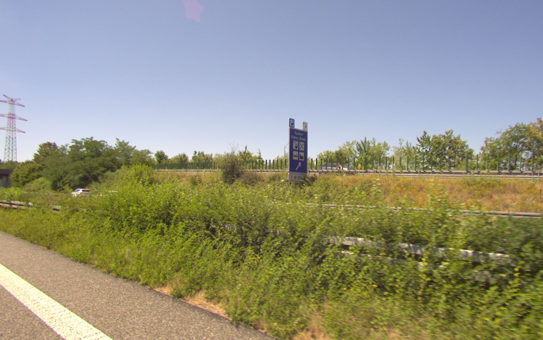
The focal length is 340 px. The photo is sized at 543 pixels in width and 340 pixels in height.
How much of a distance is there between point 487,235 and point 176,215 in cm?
563

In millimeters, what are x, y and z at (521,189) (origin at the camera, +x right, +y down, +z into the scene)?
(16112, 1222, 22052)

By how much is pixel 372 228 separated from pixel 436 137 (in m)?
35.6

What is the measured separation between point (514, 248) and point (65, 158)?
89.9m

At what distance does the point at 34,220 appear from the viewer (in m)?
10.8

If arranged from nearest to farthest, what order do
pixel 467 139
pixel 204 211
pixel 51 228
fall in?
pixel 204 211 < pixel 51 228 < pixel 467 139

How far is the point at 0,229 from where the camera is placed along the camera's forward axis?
11.3 metres

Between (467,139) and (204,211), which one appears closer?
(204,211)

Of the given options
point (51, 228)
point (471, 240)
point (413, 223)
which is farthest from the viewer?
point (51, 228)

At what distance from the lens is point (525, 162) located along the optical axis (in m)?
30.0

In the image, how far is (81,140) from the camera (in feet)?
238

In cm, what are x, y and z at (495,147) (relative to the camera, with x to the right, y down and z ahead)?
(2023, -192, 3099)

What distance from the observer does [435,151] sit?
34885 millimetres

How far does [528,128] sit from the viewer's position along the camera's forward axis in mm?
29494

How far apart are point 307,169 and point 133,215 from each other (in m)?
28.2

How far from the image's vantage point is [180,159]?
7496cm

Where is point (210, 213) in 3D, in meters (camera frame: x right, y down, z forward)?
(-1.10, 0.77, 6.10)

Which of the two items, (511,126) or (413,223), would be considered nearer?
(413,223)

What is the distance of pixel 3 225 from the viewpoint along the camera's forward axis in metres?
11.8

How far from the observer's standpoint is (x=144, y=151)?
68831 millimetres

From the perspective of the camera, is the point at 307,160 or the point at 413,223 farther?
the point at 307,160

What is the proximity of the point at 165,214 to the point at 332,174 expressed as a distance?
88.0ft

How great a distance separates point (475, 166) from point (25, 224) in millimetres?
34359
